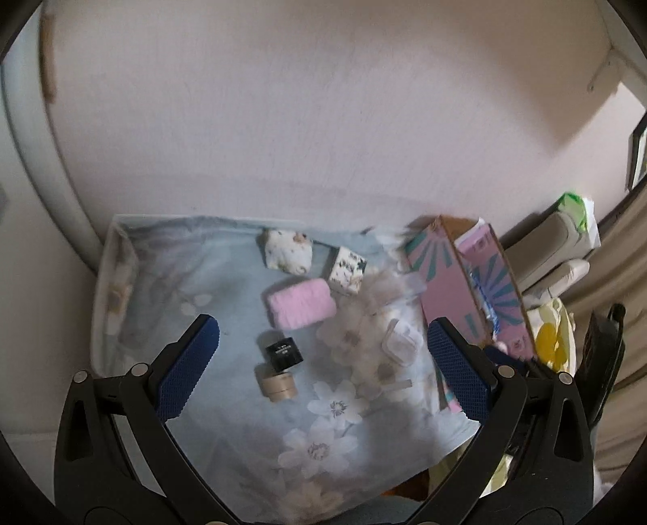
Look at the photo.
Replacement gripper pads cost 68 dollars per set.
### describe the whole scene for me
A pale blue-grey floral cloth covers a surface against a plain light wall, with a rolled pink cloth, a small black item, a tan roll and a couple of printed packs on it. A pink and teal box full of items sits on the right, near beige curtains. Black gripper jaws with blue pads reach in from the bottom.

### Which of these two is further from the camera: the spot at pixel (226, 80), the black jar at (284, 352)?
the black jar at (284, 352)

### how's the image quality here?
Usable, but a bit soft and dim

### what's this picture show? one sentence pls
A wide-angle view from above of a gripper's two open jaws over a flower-patterned cloth with a handful of small items on it.

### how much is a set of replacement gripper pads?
68 dollars

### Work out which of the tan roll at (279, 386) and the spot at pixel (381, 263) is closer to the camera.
the tan roll at (279, 386)

